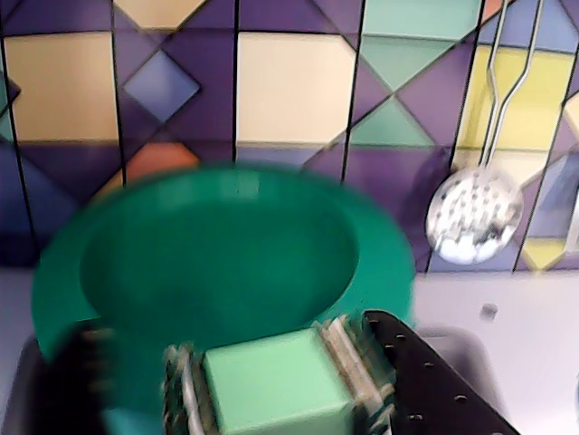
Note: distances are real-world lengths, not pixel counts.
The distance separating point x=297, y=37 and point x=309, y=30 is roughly 0.9cm.
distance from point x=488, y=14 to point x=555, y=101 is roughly 8.5cm
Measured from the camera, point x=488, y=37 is 38.2cm away.
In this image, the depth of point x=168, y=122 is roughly 38.8cm.
